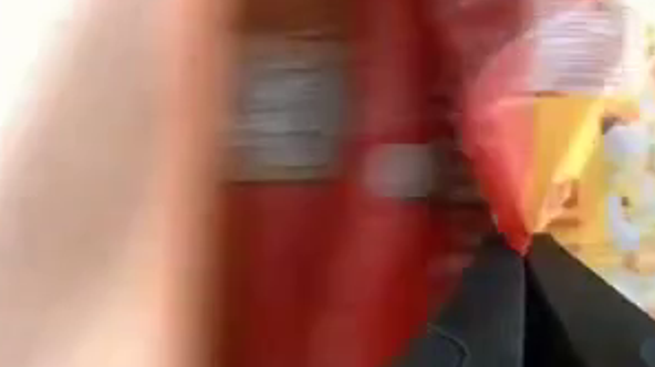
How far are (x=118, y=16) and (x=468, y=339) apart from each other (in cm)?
13.6

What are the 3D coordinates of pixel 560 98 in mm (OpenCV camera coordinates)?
(38, -14, 111)

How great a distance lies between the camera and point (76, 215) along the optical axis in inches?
7.21

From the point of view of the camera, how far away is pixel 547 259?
0.09 metres

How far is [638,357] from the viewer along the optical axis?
2.54 inches

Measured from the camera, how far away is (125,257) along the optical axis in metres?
0.19

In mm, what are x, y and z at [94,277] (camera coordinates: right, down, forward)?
(-54, 22, 186)

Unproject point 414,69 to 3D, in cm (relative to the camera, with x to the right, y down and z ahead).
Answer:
(1.6, -2.1, 13.0)

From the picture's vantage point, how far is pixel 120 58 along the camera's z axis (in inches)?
7.08

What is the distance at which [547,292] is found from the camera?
8.1 cm

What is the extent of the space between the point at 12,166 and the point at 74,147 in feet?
0.04

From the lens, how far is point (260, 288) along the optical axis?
0.15 m

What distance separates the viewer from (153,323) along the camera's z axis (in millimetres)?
189

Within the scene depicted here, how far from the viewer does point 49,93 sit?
178 mm
